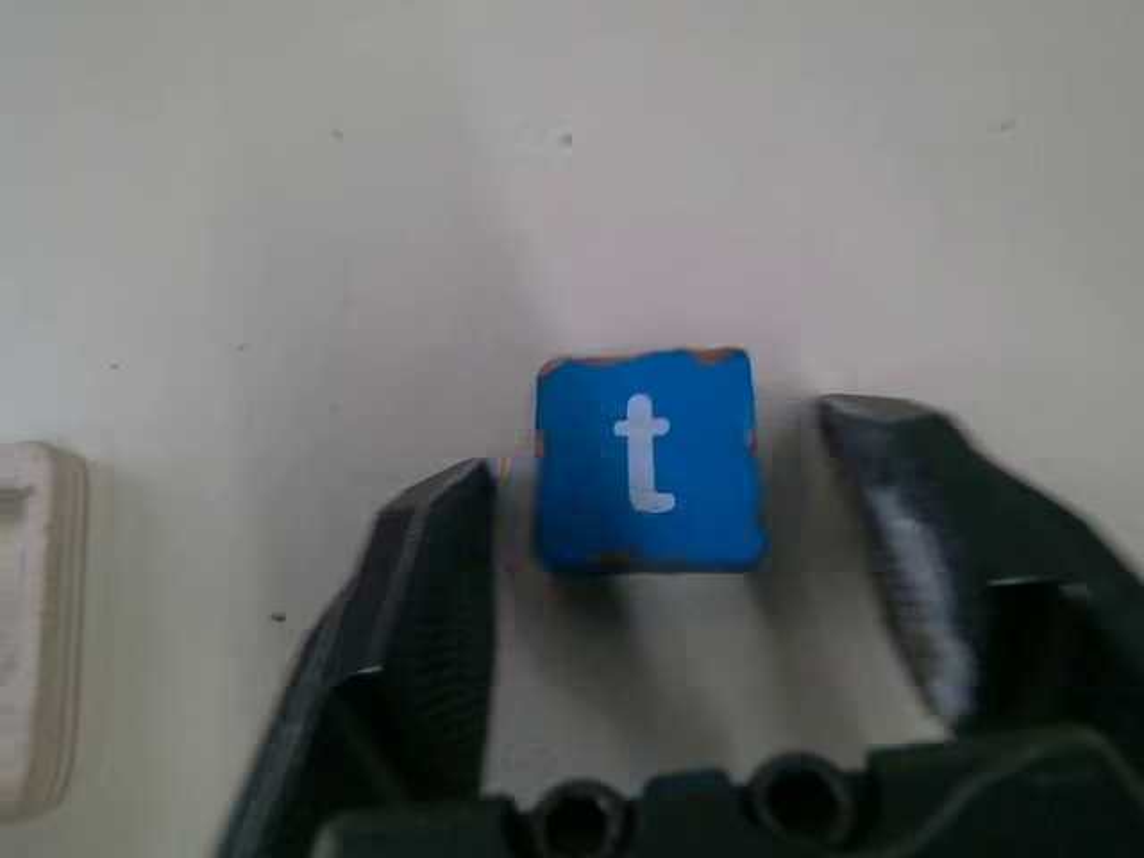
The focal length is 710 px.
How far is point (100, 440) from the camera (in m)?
0.118
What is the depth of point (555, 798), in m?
0.062
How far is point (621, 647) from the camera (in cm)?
10.0
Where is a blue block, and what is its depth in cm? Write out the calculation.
Location: (646, 438)
Opposite edges: (539, 466), (755, 457)
Apparent size = sqrt((755 - 539)^2 + (466 - 457)^2) = 216 px
Actual size: about 2.9 cm
Distance from the camera = focal length * actual size / apparent size = 710 * 2.9 / 216 = 9.5 cm
